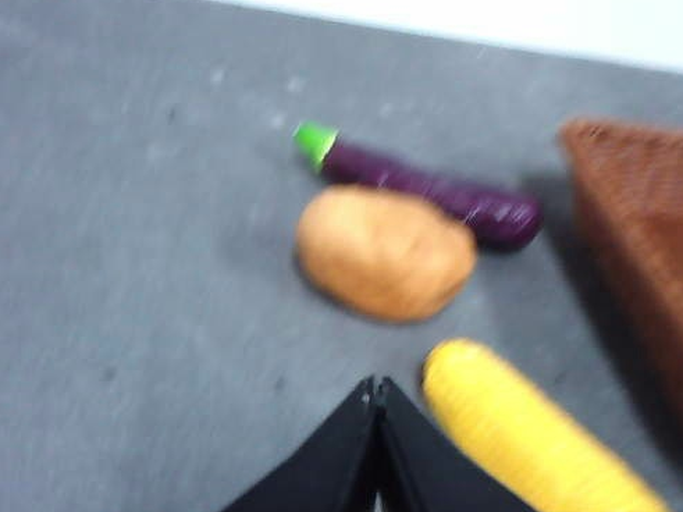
Range to pixel <611, 437>?

30.0 centimeters

distance from camera to pixel <302, 9>?

71.0 centimeters

Give me the depth of pixel <488, 505>.

8.0 centimeters

Say whether pixel <568, 508> sits closer to the lens than pixel <27, 178> does. Yes or no?

yes

Does the gap between the lens and pixel <188, 201> exceed 70 centimeters? Yes or no?

no

distance camera pixel <462, 105>

60.2 centimeters

